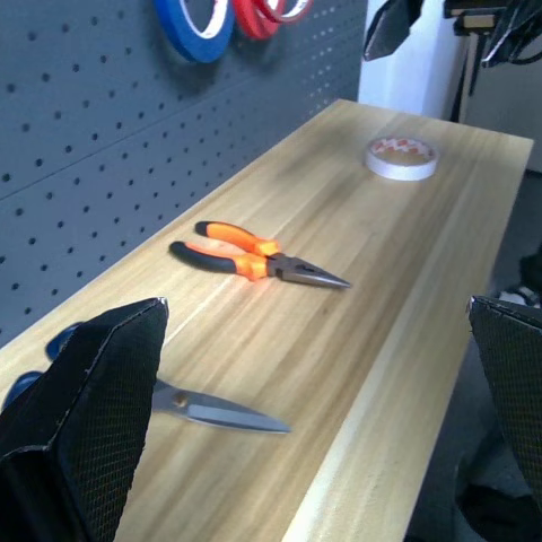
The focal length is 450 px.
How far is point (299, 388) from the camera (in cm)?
29.4
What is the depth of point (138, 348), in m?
0.09
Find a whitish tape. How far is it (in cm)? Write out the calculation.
Location: (402, 158)
Opposite edges: (366, 153), (435, 163)
Size in the image = sqrt((435 - 366)^2 + (163 - 153)^2) = 70 px
Actual size ≈ 8.0 cm
Depth = focal length * actual size / size in the image = 450 * 8.0 / 70 = 51.4 cm
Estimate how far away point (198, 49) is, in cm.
33.9
